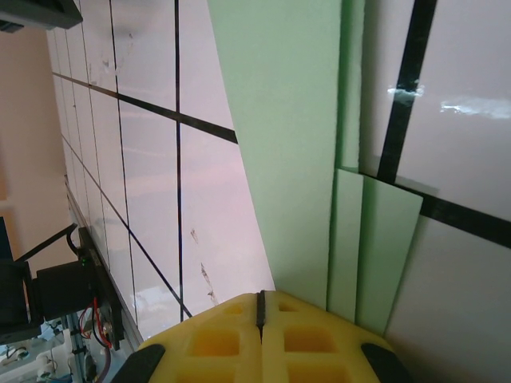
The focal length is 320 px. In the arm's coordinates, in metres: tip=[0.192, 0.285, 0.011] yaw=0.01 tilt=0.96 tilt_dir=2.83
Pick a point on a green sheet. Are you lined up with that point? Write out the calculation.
Green sheet: at (277, 47)
Spot straight below the gripper: (281, 302)
Offset right in the picture ≈ 0.006 m
Offset up in the picture ≈ 0.071 m
Picture right, in the arm's axes = (cos(yaw), sin(yaw)) = (cos(0.01), sin(0.01)) = (1.000, 0.010)
Picture up, in the arm's axes = (-sin(yaw), cos(yaw)) = (-0.010, 1.000)
Move = offset right × picture right + offset up × picture up = 0.006 × (1.000, 0.010) + 0.071 × (-0.010, 1.000) = (0.005, 0.071) m
Target = tip + move = (0.192, 0.285) + (0.005, 0.071) = (0.197, 0.356) m
Distance to move = √(0.005² + 0.071²) = 0.071 m
Lined up (within 0.02 m)? 0.071 ≥ 0.02, so no
